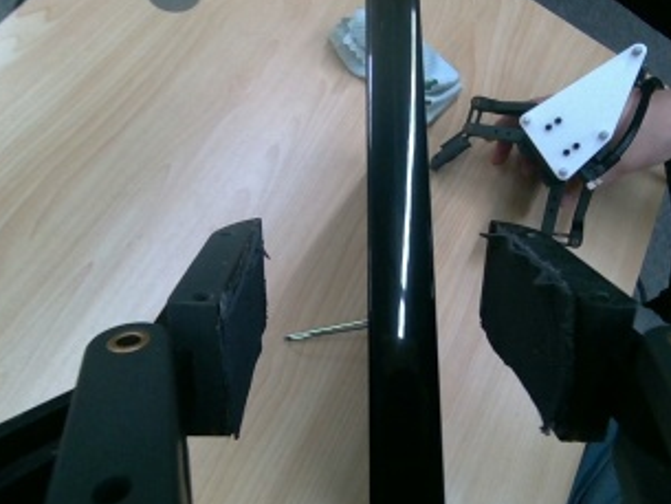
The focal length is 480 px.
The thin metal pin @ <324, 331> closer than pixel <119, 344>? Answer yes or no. No.
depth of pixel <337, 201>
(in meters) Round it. 0.41 m.
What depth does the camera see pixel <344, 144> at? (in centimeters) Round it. 43 cm.
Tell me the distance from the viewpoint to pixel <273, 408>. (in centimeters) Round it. 35 cm.
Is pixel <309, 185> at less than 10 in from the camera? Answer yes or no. No.
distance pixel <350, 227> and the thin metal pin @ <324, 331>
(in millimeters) 91 mm.
